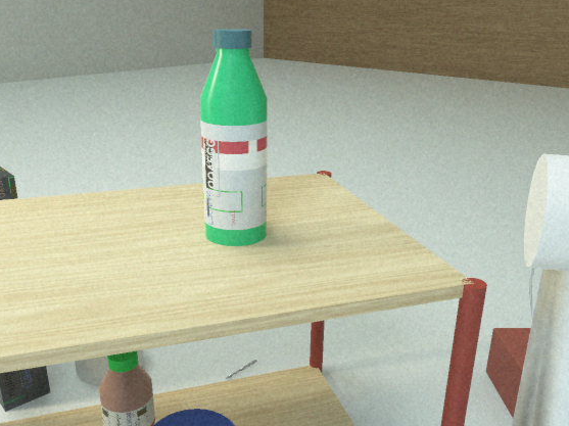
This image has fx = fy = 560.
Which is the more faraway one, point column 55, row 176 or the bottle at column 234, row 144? Point column 55, row 176.
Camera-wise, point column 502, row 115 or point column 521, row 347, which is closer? Point column 521, row 347.
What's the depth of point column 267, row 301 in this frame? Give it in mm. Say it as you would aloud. Three hundred ninety millimetres.
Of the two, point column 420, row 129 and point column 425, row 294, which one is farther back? Point column 420, row 129.
